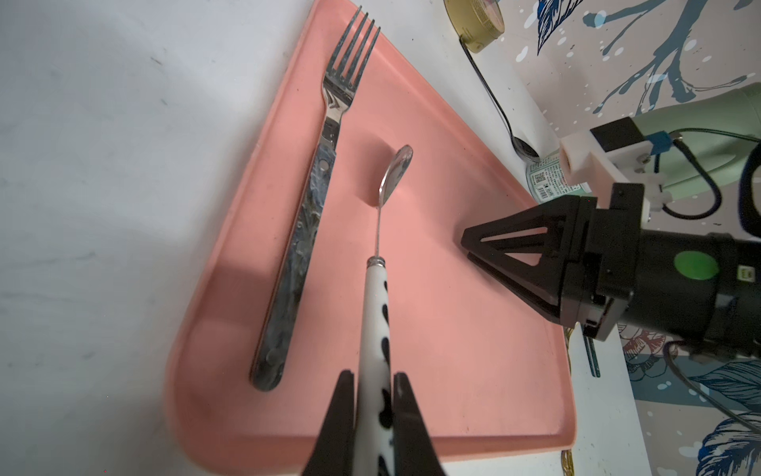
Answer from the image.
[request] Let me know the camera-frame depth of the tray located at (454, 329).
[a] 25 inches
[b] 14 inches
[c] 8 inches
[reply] c
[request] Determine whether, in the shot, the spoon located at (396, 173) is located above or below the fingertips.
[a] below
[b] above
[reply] b
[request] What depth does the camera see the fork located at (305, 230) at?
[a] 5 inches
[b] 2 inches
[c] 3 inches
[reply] a
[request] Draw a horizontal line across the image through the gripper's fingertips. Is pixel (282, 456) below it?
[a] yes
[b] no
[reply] a
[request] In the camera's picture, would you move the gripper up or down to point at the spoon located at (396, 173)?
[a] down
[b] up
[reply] b
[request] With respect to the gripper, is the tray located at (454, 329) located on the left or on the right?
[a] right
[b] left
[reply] a
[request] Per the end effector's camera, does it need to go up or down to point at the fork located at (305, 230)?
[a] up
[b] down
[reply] a
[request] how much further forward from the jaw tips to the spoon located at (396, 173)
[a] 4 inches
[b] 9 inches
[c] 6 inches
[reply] a
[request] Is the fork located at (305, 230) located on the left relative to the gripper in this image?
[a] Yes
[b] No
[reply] a
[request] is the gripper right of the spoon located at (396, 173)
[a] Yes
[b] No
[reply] b
